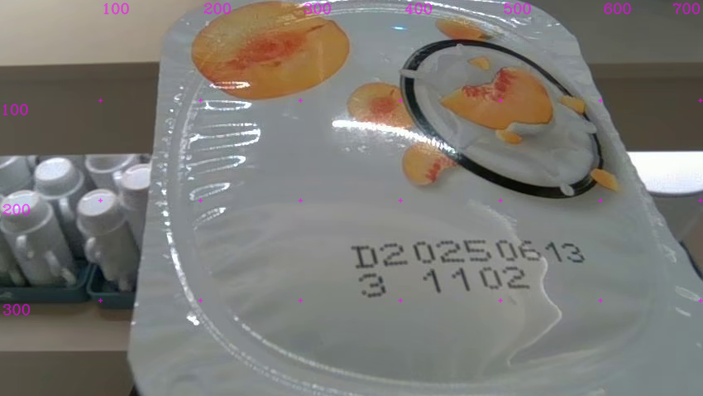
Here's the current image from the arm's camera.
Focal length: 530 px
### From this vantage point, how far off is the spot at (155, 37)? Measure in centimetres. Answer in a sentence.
The spot at (155, 37) sits about 44.0 cm away.

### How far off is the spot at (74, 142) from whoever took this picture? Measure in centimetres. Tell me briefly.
47.2 cm.

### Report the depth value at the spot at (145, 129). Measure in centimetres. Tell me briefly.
Looks like 46.8 cm.

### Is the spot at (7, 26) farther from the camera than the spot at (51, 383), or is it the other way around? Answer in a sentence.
The spot at (51, 383) is more distant.

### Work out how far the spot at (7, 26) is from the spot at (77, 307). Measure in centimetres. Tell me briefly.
Roughly 51.7 cm.

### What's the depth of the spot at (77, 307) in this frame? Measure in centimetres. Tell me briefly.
Approximately 82.8 cm.

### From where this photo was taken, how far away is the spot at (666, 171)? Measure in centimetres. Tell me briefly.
Roughly 73.6 cm from the viewpoint.

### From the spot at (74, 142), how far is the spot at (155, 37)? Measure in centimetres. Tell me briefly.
Roughly 12.6 cm in a straight line.

